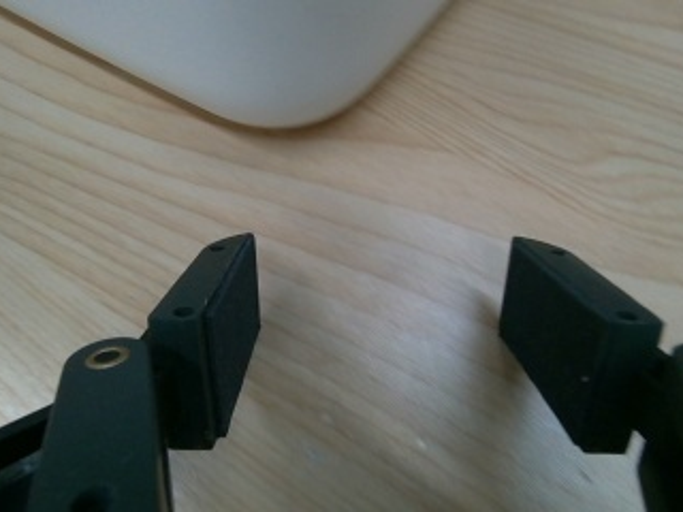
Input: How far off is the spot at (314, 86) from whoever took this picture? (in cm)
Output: 11.0
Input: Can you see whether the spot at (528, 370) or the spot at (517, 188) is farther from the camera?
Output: spot at (517, 188)
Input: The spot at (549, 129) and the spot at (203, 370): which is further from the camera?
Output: spot at (549, 129)
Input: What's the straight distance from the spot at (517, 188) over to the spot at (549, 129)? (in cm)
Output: 2.5
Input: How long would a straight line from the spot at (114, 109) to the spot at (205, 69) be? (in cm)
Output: 4.9
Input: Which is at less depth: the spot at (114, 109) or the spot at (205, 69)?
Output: spot at (205, 69)
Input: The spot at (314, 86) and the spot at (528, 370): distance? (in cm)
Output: 7.8
